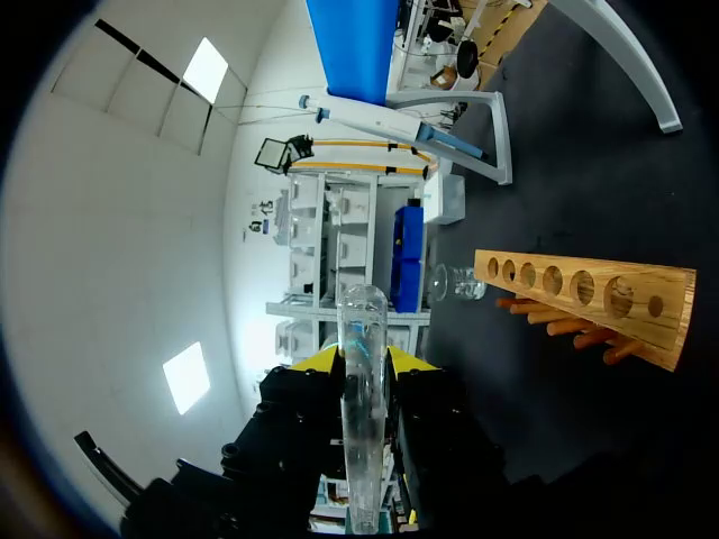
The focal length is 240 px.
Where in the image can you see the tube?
[365, 338]

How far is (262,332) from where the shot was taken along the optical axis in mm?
2513

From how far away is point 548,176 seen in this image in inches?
8.13

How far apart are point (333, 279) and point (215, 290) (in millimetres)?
1377

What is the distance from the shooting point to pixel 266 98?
221.6cm

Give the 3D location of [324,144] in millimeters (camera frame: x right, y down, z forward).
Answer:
(-349, -1031, 1865)

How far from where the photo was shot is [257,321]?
98.33 inches

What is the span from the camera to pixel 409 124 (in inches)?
8.82

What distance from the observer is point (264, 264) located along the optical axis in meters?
2.425

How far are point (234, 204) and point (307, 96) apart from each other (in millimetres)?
2589

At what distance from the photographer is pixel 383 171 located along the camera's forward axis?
1.710 metres

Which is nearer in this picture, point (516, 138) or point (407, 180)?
point (516, 138)

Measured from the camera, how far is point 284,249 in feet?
7.894

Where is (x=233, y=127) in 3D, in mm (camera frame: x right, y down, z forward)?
(-1566, -1616, 2178)

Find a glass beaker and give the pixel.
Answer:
[449,284]

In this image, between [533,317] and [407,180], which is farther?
[407,180]

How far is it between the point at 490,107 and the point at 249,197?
100.69 inches

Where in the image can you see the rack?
[584,294]

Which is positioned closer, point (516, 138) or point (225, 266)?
point (516, 138)

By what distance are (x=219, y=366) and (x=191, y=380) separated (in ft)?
1.978
